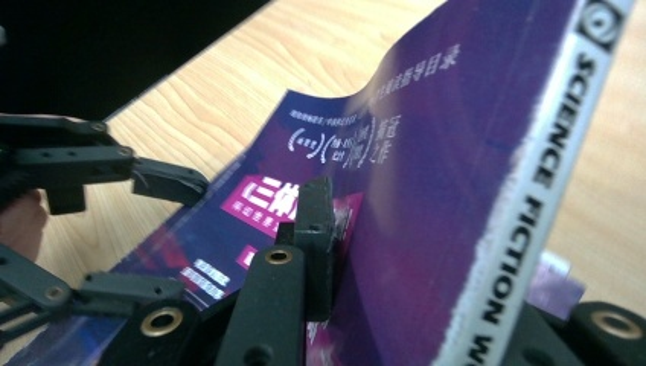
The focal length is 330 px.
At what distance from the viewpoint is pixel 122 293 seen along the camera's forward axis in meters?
0.134

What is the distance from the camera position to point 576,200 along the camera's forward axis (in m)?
0.175

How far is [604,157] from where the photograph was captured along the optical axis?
184 millimetres

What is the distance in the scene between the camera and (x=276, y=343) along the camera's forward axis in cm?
5.1

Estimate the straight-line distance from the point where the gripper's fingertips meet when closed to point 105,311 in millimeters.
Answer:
112

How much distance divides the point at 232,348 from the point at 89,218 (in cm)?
27.0

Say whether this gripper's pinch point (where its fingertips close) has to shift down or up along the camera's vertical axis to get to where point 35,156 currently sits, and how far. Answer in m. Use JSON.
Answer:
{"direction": "up", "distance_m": 0.020}

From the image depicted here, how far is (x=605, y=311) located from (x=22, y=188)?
219 mm

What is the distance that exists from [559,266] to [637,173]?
8.2 cm

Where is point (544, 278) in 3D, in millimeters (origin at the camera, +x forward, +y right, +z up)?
(136, 92, -40)

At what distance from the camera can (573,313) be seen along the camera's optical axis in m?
0.059

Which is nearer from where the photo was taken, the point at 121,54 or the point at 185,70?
the point at 185,70

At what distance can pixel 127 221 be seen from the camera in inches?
9.77

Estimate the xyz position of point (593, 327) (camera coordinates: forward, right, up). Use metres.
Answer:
(0.056, 0.046, -0.024)

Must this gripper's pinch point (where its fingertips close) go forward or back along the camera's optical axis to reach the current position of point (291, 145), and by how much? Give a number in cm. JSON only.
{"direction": "forward", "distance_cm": 9.3}

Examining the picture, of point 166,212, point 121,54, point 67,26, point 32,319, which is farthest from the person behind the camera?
point 121,54

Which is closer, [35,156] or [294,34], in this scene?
[35,156]

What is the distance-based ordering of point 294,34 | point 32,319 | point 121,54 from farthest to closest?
point 121,54 > point 294,34 > point 32,319

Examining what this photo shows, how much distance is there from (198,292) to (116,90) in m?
1.285

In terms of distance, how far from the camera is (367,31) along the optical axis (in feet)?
1.003

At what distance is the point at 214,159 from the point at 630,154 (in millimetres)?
268

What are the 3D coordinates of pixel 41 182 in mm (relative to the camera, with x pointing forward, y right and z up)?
(163, -139, 0)

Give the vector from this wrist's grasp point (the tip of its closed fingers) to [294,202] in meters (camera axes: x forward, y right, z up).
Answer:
(0.073, -0.024, -0.004)

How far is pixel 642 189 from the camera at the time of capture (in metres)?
0.170

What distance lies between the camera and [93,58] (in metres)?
1.079

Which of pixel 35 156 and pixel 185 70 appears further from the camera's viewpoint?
pixel 185 70

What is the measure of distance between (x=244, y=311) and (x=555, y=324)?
0.059m
